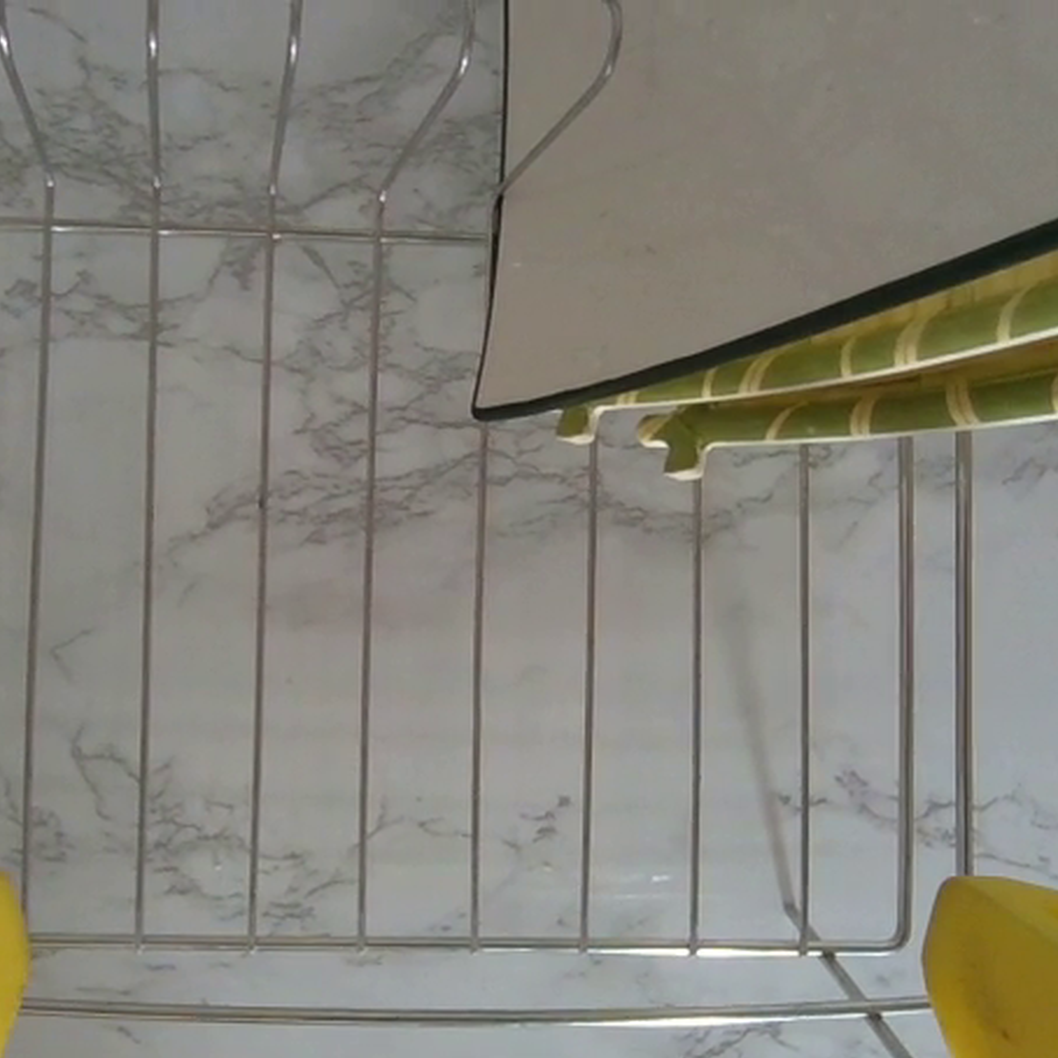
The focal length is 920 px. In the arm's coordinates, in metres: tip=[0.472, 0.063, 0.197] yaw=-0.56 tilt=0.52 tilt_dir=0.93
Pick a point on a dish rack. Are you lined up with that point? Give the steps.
Dish rack: at (371, 583)
Going straight down, the gripper lands at: (450, 742)
Gap right in the image: about -0.024 m
Gap up in the image: about 0.048 m
Image right, in the arm's axes = (cos(yaw), sin(yaw)) = (cos(-0.56), sin(-0.56)) = (0.847, -0.531)
Image up, in the arm's axes = (-sin(yaw), cos(yaw)) = (0.531, 0.847)
Move = gap right * image right + gap up * image up = -0.024 * (0.847, -0.531) + 0.048 * (0.531, 0.847) = (0.005, 0.053) m
Target = tip + move = (0.472, 0.063) + (0.005, 0.053) = (0.477, 0.116) m
Length of the move = sqrt(0.005^2 + 0.053^2) = 0.053 m
Lined up (within 0.02 m)? 0.053 >= 0.02, so no
